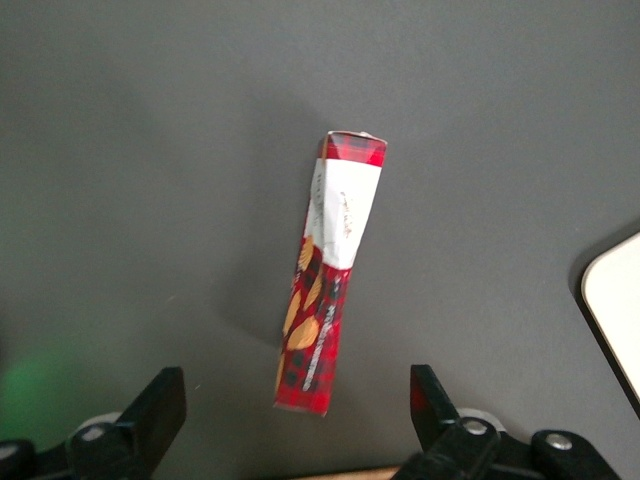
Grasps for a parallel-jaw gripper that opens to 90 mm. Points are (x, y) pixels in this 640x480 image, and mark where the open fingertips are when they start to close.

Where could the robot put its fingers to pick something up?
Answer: [[290, 235], [371, 314]]

